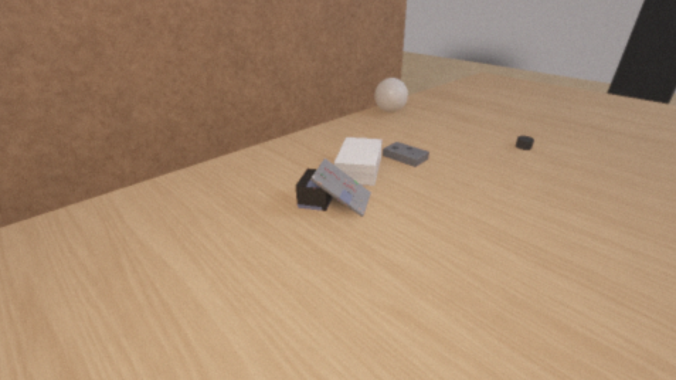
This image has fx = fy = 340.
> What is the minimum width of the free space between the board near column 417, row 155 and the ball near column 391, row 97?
approx. 154 millimetres
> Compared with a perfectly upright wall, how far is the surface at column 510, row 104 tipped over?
approx. 90°
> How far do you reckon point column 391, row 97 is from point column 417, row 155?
approx. 209 millimetres
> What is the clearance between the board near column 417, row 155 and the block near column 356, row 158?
approx. 10 millimetres
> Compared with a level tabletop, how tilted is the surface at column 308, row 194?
approx. 89°
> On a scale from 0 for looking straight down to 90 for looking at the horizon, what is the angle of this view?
approx. 59°
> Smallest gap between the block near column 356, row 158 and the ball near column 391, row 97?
approx. 193 millimetres
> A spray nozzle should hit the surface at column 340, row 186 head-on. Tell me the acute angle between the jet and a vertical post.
approx. 35°
